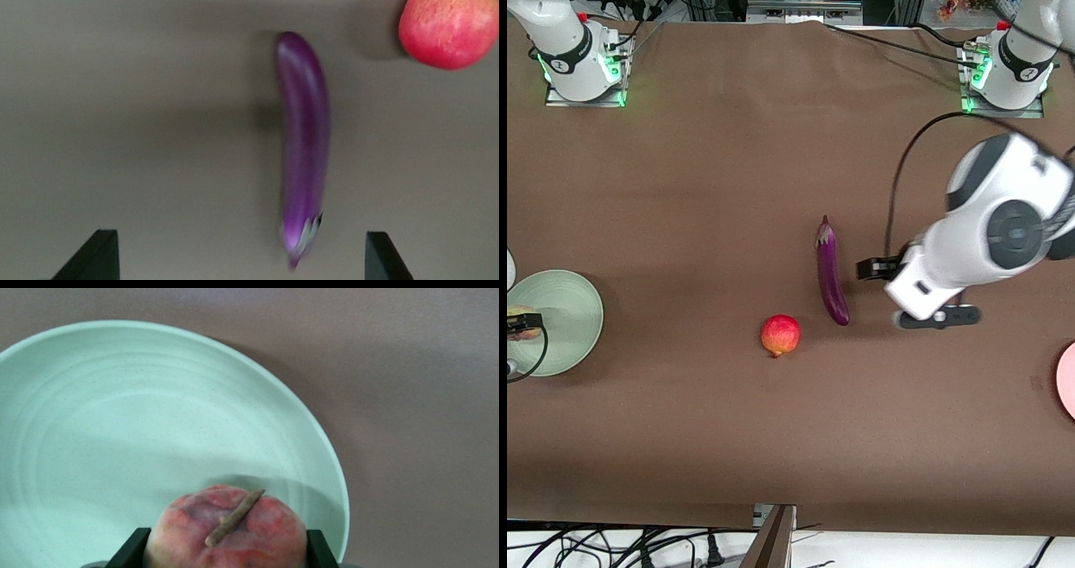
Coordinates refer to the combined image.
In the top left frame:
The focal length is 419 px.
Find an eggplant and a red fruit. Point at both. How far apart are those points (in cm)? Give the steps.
Eggplant: at (302, 139), depth ≈ 36.6 cm
Red fruit: at (452, 19), depth ≈ 31.7 cm
Offset in the image plane ≈ 14.7 cm
Depth offset = 36.6 − 31.7 = 4.9 cm
Distance = √(offset in the image plane² + depth offset²) = √(14.7² + 4.9²) = 15.5 cm
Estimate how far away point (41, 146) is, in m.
0.360
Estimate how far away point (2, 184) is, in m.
0.365
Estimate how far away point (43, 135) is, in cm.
35.6
